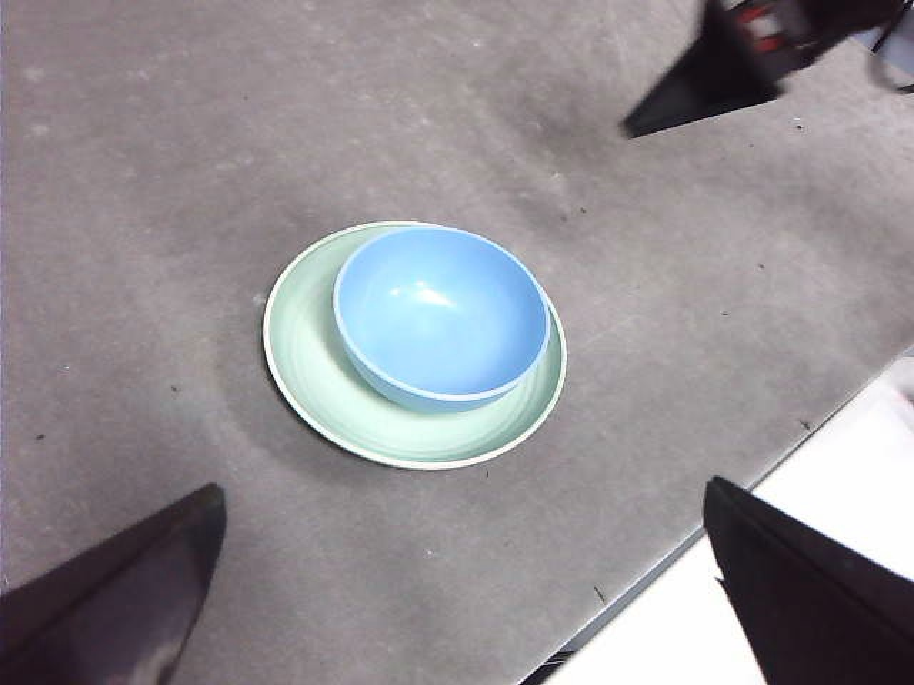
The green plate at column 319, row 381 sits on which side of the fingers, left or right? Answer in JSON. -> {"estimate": "left"}
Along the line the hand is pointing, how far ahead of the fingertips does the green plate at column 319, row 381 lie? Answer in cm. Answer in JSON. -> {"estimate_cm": 26.9}
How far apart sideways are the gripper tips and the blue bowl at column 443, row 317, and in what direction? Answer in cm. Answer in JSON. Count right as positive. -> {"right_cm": -1.8}
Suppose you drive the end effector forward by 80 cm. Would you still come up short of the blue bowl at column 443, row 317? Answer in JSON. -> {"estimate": false}
